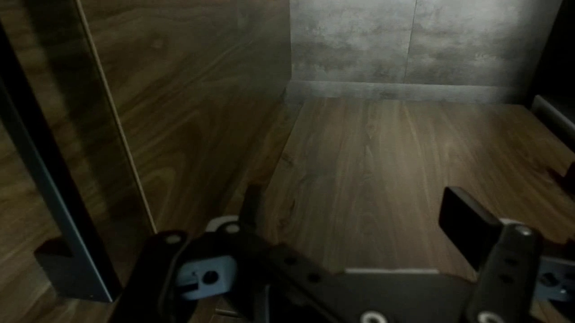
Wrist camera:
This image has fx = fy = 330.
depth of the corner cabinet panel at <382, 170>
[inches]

19 inches.

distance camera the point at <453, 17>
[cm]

72 centimetres.

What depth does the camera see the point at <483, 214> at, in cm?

13 centimetres.

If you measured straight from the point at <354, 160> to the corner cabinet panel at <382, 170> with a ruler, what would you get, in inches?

2 inches.

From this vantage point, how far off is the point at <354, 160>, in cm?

52 centimetres.

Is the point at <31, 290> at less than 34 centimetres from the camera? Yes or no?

Yes.

